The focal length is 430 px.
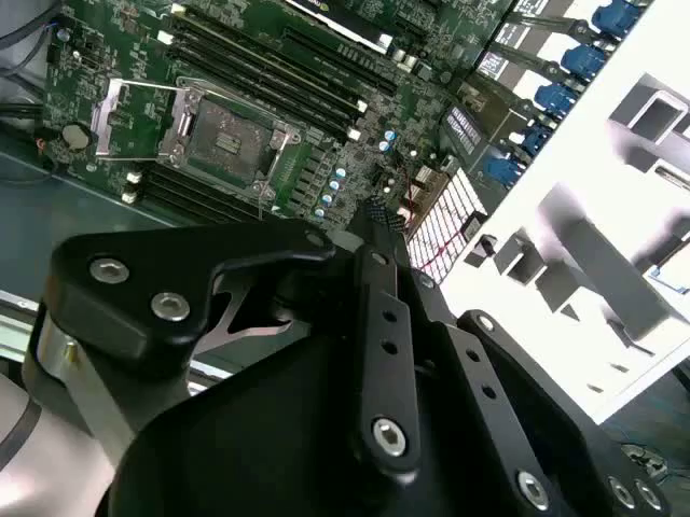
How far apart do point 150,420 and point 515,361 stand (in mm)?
82

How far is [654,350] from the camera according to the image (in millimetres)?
283

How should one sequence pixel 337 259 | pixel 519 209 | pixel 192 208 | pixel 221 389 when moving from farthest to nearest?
pixel 192 208, pixel 519 209, pixel 337 259, pixel 221 389

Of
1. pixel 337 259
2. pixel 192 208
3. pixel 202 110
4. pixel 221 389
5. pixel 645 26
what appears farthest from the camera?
pixel 192 208

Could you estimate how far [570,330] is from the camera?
464mm

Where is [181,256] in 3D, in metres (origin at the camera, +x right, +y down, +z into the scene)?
(-0.032, 0.000, 0.085)

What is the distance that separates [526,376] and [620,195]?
13.72 inches

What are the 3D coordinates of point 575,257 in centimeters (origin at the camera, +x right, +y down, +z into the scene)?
(20.6, 0.1, 37.8)

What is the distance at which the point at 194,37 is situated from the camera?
0.992ft

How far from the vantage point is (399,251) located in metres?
0.138

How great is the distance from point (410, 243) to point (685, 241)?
0.257 m

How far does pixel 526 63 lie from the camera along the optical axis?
23.4 centimetres

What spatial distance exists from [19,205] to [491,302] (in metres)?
0.427

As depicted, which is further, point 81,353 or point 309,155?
point 309,155

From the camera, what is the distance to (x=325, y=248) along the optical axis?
0.379ft

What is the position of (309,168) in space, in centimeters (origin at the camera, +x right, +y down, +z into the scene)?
(-2.7, -7.2, 35.1)

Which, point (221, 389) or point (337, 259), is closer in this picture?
point (221, 389)

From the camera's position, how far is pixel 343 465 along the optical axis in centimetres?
6.1

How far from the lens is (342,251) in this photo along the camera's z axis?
123 millimetres

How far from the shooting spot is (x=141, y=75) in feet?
1.057

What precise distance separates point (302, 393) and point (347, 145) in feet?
0.963

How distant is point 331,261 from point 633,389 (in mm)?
551

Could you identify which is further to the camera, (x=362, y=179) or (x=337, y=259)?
(x=362, y=179)
